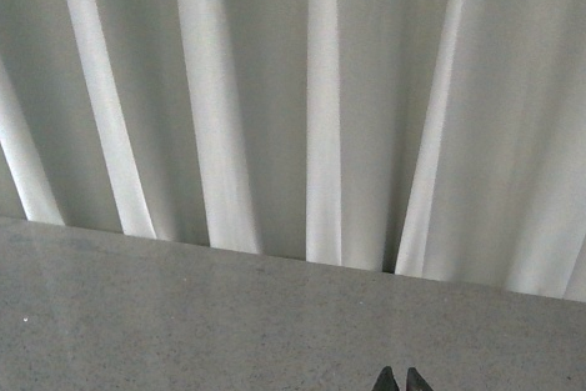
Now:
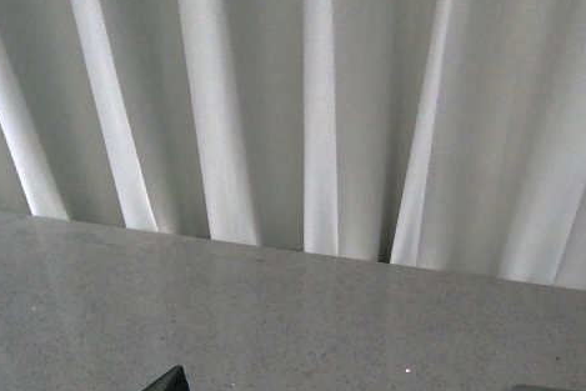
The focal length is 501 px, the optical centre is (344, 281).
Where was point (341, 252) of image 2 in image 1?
[344, 262]
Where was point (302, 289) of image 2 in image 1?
[304, 300]
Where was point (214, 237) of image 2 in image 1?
[213, 245]
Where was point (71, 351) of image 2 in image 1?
[63, 366]
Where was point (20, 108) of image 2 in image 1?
[15, 110]
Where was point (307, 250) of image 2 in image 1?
[310, 259]
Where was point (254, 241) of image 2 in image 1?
[254, 249]
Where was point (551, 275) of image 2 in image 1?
[562, 287]
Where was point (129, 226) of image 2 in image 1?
[126, 233]
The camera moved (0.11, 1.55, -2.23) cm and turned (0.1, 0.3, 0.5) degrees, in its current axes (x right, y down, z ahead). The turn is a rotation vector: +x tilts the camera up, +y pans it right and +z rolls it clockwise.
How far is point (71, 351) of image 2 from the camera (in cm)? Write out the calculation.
Same point in image 1: (63, 366)
Lens distortion: small
With the camera's turn undone = (63, 366) rotated by (-0.1, -0.3, -0.5) degrees = (60, 370)
Parallax in y = 370 − 351 = 19 px
Pixels from centre = 370 − 281 = 89 px
Depth = (focal length × move down − pixels from centre × move ahead) / parallax = (501 × 1.55 − 89 × (-2.23)) / 19 = (776.55 − (-198.47)) / 19 = 975.02 / 19 = 51.3 cm
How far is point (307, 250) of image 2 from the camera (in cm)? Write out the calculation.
Same point in image 1: (310, 259)
Lens distortion: small
With the camera's turn undone = (310, 259) rotated by (-0.1, -0.3, -0.5) degrees = (307, 260)
Parallax in y = 260 − 250 = 10 px
Pixels from centre = 260 − 281 = -21 px
Depth = (focal length × move down − pixels from centre × move ahead) / parallax = (501 × 1.55 − (-21) × (-2.23)) / 10 = (776.55 − 46.83) / 10 = 729.72 / 10 = 73.0 cm
